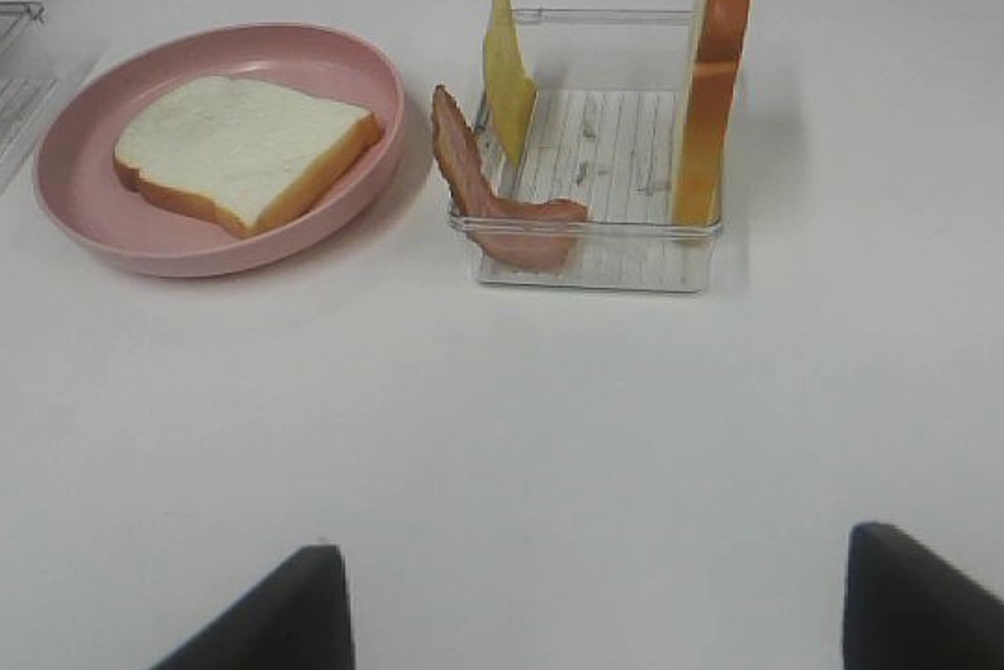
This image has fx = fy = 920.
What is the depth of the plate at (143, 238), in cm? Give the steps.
Actual span ≈ 20.1 cm
Edges: (45, 210), (403, 91)
Apparent span = √((403 − 45)² + (210 − 91)²) = 377 px
Distance from the camera = focal length × actual span ÷ apparent span = 920 × 20.1 ÷ 377 = 49.1 cm
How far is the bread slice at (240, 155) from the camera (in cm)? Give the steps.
Actual span ≈ 12.9 cm
Edges: (126, 125), (334, 181)
Apparent span = √((334 − 126)² + (181 − 125)²) = 215 px
Distance from the camera = focal length × actual span ÷ apparent span = 920 × 12.9 ÷ 215 = 55.2 cm
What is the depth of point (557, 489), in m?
0.401
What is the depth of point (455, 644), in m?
0.360
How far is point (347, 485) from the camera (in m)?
0.408
